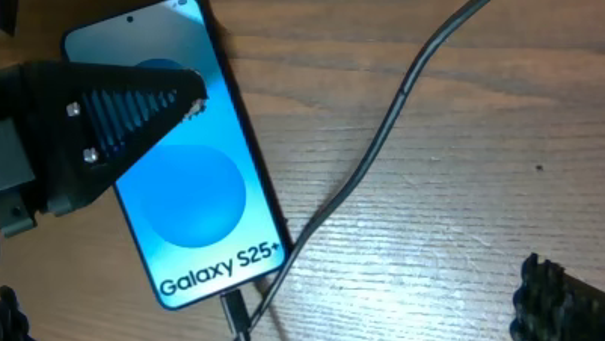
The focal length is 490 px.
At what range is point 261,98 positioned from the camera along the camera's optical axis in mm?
259

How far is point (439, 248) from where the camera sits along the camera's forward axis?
255 mm

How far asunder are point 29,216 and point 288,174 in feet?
0.427

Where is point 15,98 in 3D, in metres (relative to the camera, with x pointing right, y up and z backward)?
(-0.119, 0.030, -0.191)

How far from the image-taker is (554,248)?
0.239 metres

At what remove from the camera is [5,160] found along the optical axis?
180 mm

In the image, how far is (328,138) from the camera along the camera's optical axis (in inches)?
10.04

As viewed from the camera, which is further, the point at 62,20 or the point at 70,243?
the point at 70,243

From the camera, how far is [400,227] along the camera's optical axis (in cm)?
25.7

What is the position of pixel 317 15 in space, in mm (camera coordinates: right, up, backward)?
(7, 76, -240)

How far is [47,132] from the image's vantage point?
200 millimetres

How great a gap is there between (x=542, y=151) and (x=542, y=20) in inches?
2.26

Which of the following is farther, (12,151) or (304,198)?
(304,198)

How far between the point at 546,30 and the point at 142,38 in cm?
18.9

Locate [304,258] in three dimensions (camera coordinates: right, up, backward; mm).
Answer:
(0, -49, -278)

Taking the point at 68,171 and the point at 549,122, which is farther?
the point at 549,122

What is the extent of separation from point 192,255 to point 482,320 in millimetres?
155

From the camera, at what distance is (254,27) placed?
0.250 m

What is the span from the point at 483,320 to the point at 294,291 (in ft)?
0.326

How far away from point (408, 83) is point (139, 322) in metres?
0.235

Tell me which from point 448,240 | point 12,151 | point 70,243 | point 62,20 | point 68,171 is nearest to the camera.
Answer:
point 12,151

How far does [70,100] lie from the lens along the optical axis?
20.6 centimetres

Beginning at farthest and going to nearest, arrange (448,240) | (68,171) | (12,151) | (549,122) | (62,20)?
(62,20)
(448,240)
(549,122)
(68,171)
(12,151)
